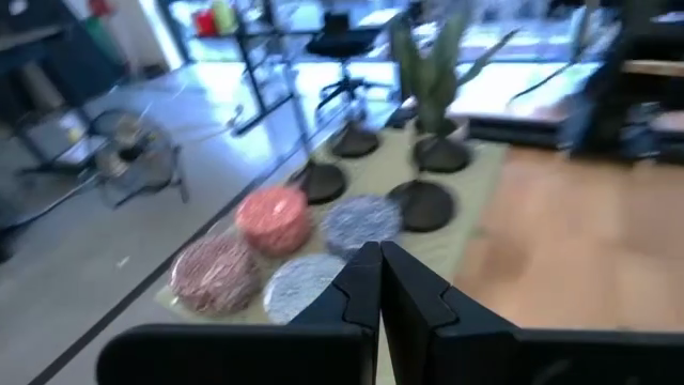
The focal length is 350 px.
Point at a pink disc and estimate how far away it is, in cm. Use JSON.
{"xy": [271, 217], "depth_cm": 28.7}
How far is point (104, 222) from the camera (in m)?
2.140
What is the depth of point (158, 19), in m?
3.906
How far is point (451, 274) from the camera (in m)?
0.258
